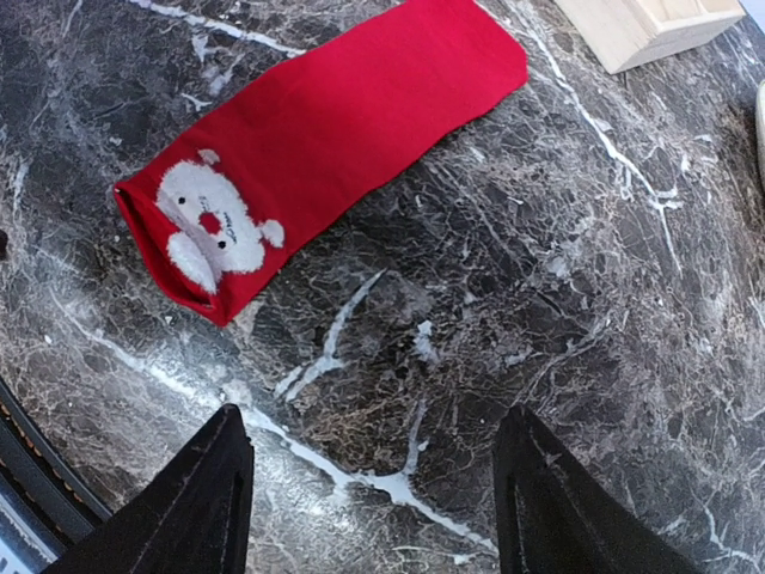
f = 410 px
Along the approach direction, how far is the bundled sock @ (336, 120) past the fingertips? Use a full sentence.
Answer: In the gripper's forward direction, the gap from the tips to the bundled sock @ (336, 120) measures 13.7 centimeters.
Does the bundled sock @ (336, 120) lie left or right of the jaws? Use a full sentence.
Answer: With the gripper as reference, the bundled sock @ (336, 120) sits to the left.
